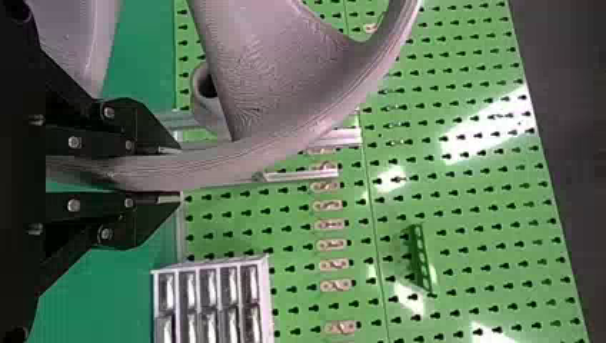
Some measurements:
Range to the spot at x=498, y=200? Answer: around 81.6 cm
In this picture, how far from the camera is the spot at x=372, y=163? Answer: around 83.5 cm
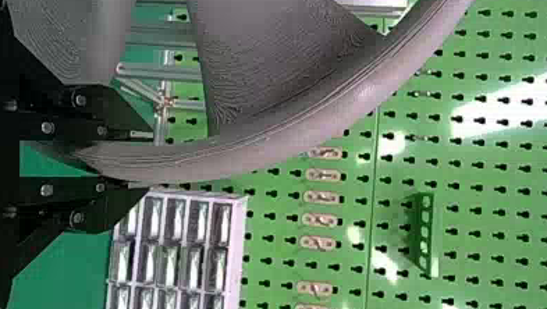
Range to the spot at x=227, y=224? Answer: around 52.0 cm
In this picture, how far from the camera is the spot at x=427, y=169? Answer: around 66.4 cm
